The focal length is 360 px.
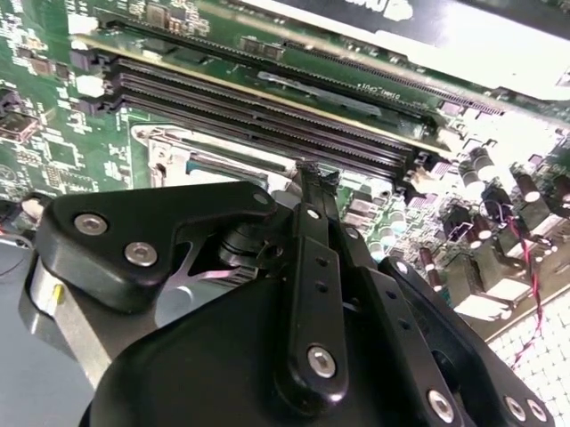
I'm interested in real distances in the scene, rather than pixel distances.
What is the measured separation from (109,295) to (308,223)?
2.36 inches

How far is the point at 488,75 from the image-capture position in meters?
0.068

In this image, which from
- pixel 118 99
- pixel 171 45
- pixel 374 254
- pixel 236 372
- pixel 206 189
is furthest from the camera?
pixel 374 254

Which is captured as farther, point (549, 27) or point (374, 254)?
point (374, 254)

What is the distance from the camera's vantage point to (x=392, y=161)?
0.162 metres

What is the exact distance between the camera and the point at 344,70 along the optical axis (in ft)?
0.461

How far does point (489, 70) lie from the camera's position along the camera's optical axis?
6.8cm

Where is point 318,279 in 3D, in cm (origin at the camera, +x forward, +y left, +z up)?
(8.3, -0.8, -1.6)

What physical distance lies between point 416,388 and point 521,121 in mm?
131

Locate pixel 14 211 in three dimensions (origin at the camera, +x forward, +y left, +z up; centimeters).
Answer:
(22.2, 17.1, 0.0)

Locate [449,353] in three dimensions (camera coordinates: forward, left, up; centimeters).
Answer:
(9.4, -4.5, -3.8)

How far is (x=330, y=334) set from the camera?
6.9 centimetres

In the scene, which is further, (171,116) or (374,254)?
(374,254)

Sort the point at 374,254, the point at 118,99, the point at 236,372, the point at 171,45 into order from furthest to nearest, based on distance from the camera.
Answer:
1. the point at 374,254
2. the point at 118,99
3. the point at 171,45
4. the point at 236,372

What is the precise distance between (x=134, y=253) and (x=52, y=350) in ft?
0.620

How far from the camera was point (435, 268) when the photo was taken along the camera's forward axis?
21.5 cm

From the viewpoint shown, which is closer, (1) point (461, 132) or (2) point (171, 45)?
(2) point (171, 45)

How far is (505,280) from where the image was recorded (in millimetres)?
173

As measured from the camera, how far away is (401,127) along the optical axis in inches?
5.08

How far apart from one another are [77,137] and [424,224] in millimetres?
190

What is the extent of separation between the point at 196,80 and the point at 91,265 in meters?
0.103

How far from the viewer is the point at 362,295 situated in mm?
93

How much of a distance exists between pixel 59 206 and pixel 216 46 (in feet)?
0.314
